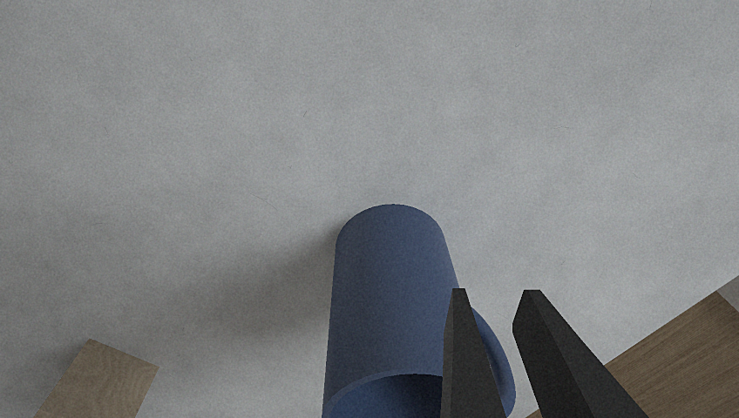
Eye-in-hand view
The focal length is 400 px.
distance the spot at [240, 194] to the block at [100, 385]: 16.8 cm.
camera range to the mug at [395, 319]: 14.9 cm.
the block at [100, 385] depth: 25.7 cm.
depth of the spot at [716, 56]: 17.8 cm.
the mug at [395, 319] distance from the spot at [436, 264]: 4.3 cm.
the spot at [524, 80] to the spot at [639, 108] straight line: 6.0 cm.
